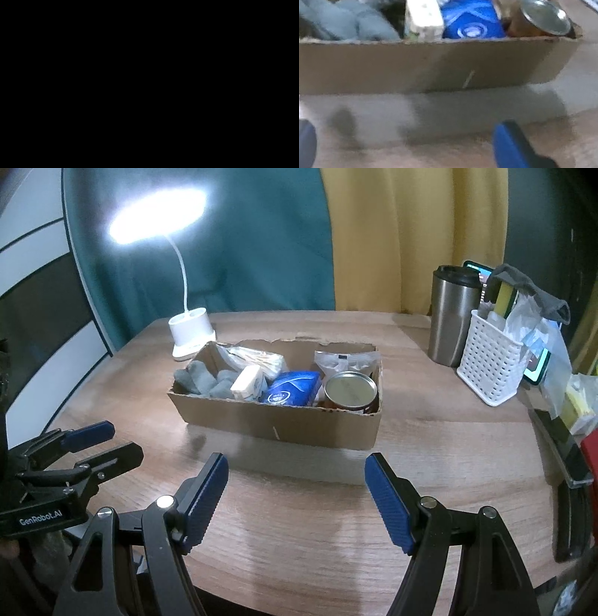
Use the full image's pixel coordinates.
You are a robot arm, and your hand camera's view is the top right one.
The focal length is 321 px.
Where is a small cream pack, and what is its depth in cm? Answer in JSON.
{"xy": [422, 16], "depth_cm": 24.8}
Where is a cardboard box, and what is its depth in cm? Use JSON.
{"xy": [431, 67], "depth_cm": 24.6}
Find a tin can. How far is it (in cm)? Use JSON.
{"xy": [543, 16], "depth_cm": 28.0}
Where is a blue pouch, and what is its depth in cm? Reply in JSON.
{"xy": [472, 20], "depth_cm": 27.6}
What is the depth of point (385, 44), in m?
0.22
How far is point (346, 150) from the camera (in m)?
0.23
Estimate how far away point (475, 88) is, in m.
0.29
